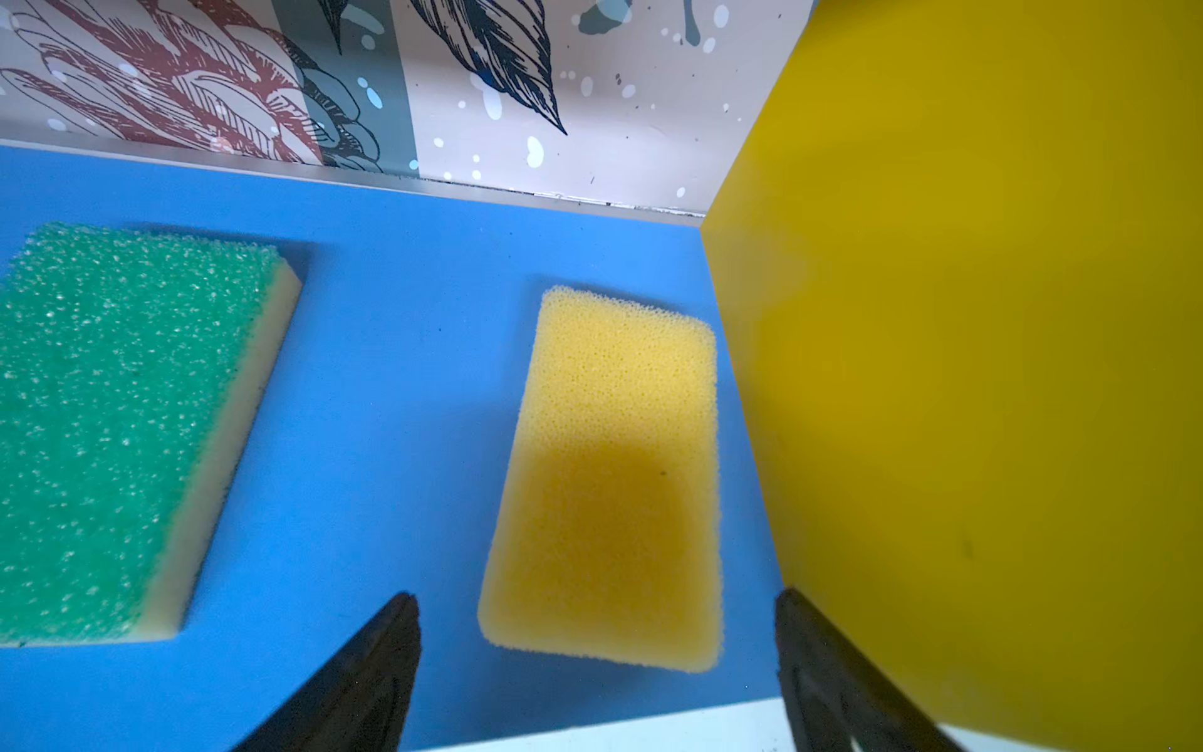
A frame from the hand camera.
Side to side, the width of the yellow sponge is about seventy-one millimetres.
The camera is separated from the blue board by one hundred fifty-eight millimetres.
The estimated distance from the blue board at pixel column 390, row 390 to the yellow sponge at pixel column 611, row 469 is eighty-seven millimetres.
